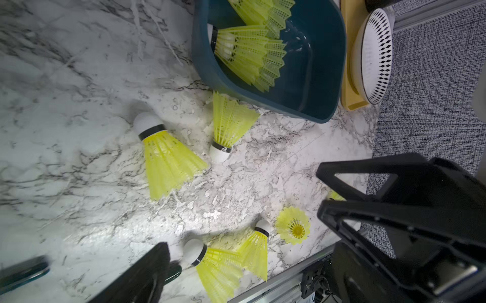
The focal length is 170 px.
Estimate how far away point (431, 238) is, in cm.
9.1
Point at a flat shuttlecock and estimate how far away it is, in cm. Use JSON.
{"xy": [171, 165], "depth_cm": 15.7}
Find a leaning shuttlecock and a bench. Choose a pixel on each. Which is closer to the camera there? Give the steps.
Leaning shuttlecock: pixel (228, 123), depth ≈ 19.6 cm
Bench: pixel (78, 105), depth ≈ 14.9 cm
Compare the depths: 14.9 < 19.6
Closer: bench
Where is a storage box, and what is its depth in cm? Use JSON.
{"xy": [323, 78], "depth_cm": 30.4}
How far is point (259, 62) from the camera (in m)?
0.19
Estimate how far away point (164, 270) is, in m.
0.09
